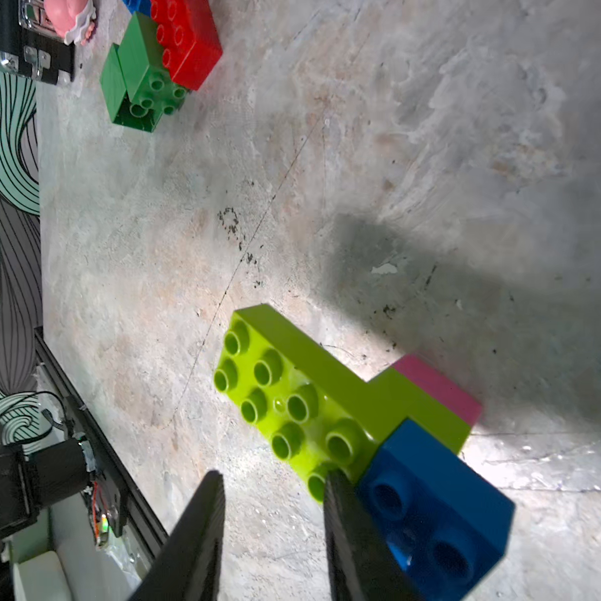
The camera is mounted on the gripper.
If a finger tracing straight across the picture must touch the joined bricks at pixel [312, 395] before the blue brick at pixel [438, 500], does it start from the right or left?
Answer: left
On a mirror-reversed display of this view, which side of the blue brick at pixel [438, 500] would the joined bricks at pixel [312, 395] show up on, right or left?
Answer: right
